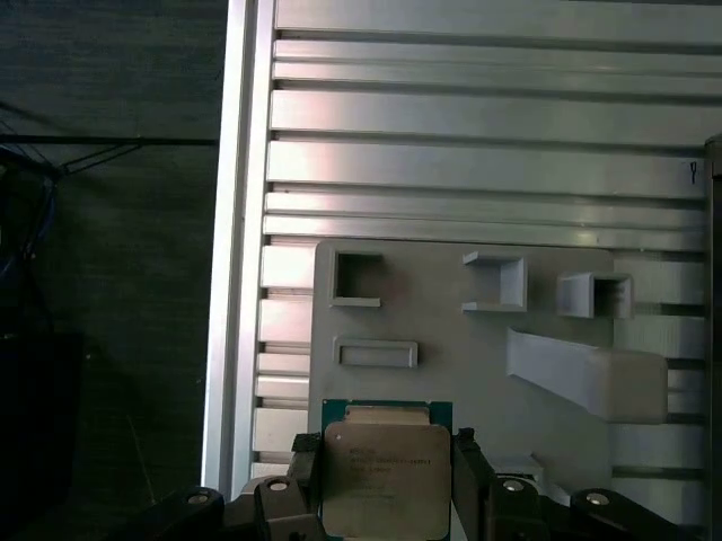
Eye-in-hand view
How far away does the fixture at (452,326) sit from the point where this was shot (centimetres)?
32.2
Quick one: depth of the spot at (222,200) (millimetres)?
336
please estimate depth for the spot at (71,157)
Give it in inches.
45.1
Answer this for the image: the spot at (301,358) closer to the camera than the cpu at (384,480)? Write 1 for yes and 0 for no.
0
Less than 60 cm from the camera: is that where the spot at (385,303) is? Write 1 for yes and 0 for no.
1
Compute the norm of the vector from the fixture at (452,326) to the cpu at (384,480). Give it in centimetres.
18.7
